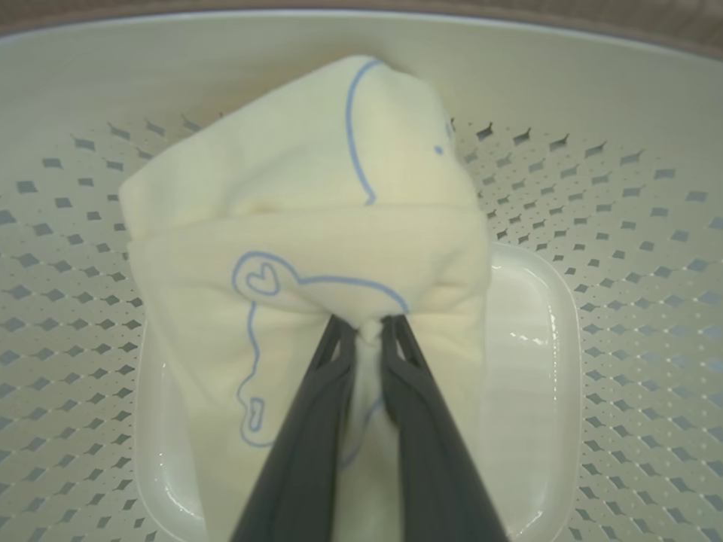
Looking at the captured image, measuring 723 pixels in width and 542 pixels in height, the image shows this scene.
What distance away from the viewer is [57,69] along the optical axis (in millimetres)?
105

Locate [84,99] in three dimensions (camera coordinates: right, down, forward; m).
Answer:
(-0.089, -0.055, 0.115)

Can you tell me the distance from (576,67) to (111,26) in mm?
126

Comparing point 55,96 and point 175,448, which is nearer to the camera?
point 55,96

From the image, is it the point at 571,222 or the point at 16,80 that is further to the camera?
the point at 571,222

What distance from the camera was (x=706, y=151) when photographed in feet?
0.32

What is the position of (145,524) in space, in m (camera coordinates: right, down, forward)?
(-0.111, 0.131, 0.189)

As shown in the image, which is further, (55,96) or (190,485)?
(190,485)

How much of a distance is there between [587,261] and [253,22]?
0.15 metres

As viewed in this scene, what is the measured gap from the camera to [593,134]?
11.2 cm

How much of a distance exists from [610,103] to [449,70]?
4.8cm

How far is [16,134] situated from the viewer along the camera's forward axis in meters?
0.12

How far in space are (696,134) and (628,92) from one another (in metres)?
0.02

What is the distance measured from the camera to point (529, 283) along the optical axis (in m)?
0.19

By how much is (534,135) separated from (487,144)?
1.5 centimetres

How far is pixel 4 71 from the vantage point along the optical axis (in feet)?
0.34

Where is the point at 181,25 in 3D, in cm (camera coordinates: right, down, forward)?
(-4.8, -6.5, 9.4)

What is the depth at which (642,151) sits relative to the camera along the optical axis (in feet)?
0.36

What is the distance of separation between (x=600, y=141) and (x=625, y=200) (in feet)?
0.09

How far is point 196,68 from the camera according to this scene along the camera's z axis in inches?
4.10

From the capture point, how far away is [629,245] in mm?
135
